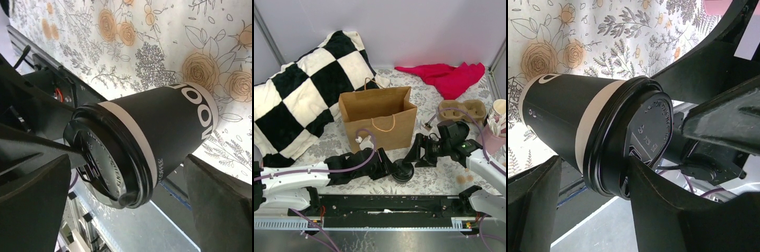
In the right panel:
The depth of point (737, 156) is 36.7 cm.
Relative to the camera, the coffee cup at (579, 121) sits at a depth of 14.1 cm.
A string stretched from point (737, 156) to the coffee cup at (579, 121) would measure 29.9 cm.
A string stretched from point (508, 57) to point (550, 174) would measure 12.5 cm.
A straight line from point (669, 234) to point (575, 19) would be 21.9 cm long.
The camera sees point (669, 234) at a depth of 6.5 cm.
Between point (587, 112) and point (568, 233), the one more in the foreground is point (587, 112).
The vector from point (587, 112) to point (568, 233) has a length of 25.1 cm.
